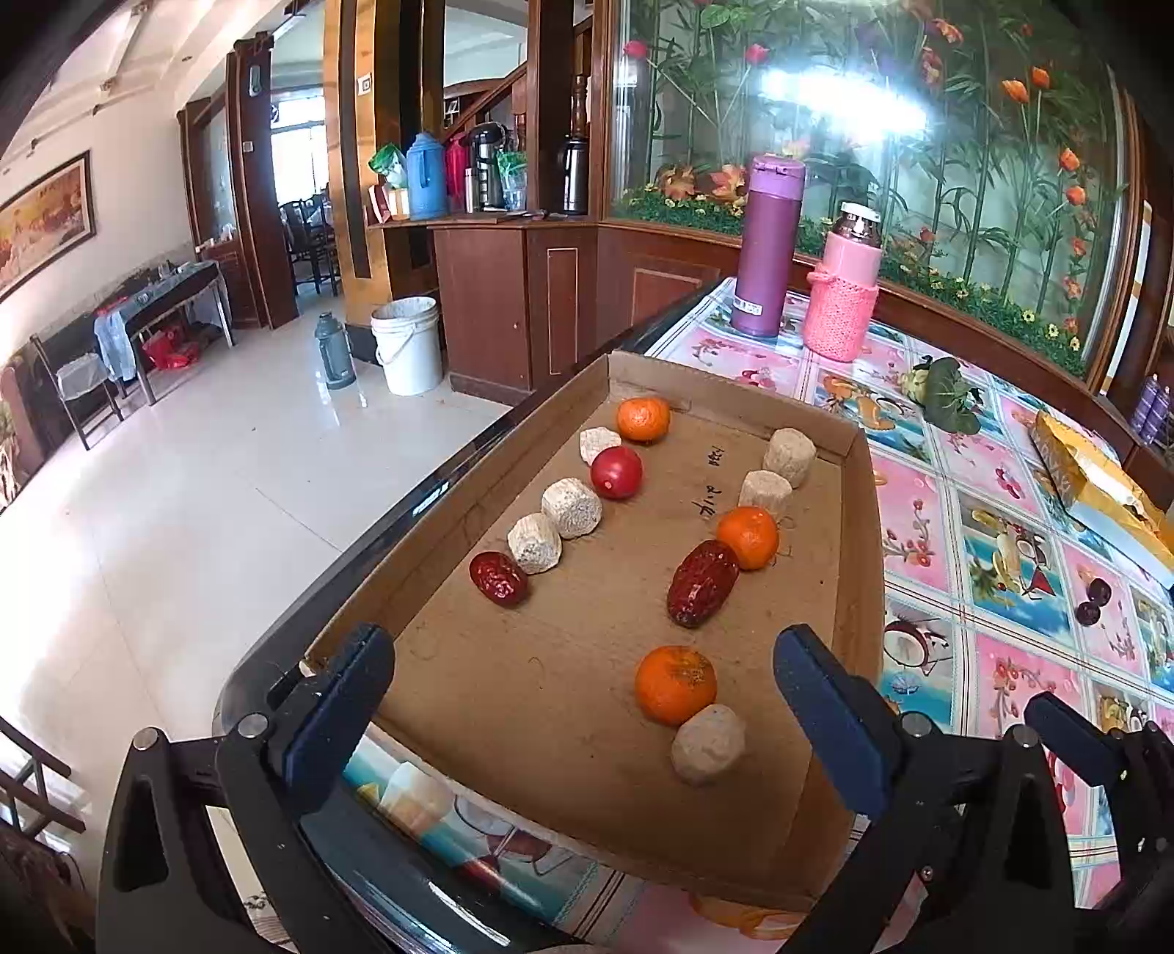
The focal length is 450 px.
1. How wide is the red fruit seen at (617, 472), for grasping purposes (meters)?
0.03m or so.
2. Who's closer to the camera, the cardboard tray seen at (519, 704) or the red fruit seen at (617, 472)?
Should be the cardboard tray.
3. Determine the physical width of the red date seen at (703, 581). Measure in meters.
About 0.03m across.
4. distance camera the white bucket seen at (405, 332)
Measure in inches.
Somewhere near 65in.
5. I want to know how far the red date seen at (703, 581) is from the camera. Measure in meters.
Looks like 0.19m.
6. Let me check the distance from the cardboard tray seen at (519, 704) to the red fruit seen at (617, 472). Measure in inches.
My estimate is 5in.
